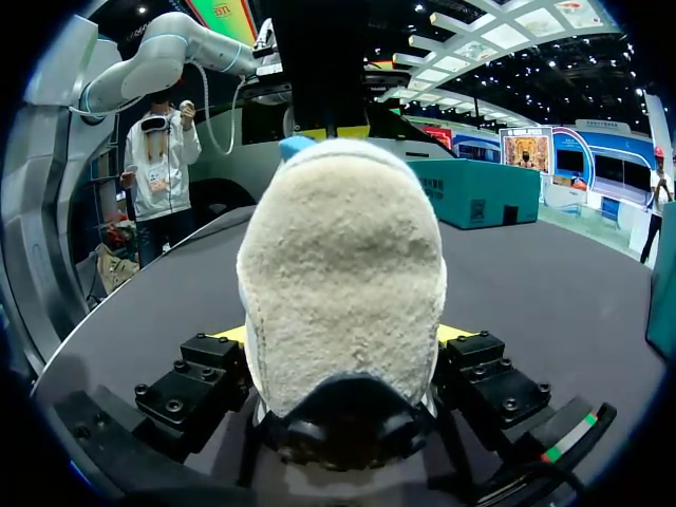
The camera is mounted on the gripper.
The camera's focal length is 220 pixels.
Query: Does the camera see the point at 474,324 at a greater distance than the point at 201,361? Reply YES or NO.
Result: YES
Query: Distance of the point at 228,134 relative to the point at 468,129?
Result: 6.79 m
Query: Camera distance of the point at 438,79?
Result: 5.17 m
